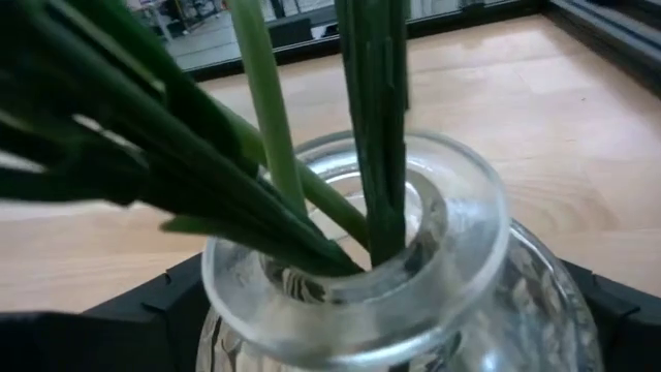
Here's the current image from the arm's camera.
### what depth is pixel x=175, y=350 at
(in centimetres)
6.3 centimetres

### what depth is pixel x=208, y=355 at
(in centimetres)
7.4 centimetres

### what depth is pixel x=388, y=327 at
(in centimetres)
6.4 centimetres

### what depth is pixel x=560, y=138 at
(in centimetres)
20.7 centimetres

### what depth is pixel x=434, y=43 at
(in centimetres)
39.2 centimetres

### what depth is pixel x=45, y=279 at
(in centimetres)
21.7 centimetres

